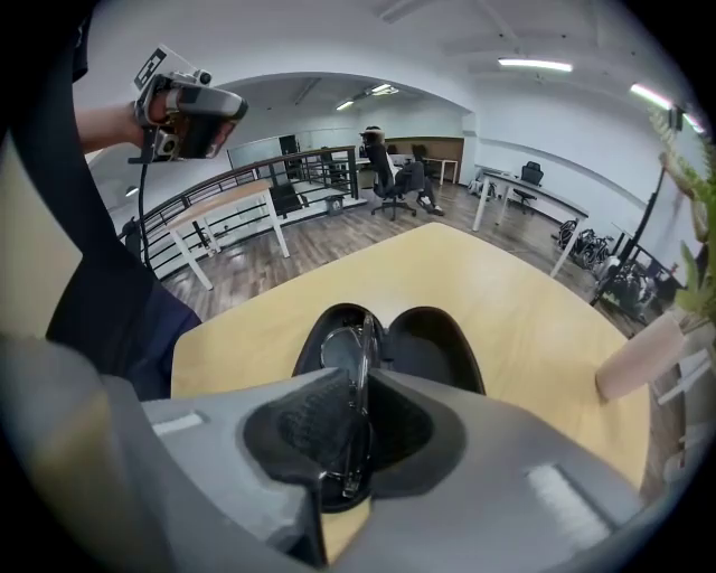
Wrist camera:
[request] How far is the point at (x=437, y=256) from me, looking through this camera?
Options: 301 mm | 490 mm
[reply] 301 mm
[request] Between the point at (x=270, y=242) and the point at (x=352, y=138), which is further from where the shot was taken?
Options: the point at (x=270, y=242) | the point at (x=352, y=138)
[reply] the point at (x=352, y=138)
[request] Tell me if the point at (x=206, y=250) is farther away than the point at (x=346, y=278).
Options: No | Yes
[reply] Yes
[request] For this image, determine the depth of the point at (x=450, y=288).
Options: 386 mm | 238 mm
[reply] 238 mm
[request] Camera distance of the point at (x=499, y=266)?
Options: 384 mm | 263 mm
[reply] 263 mm
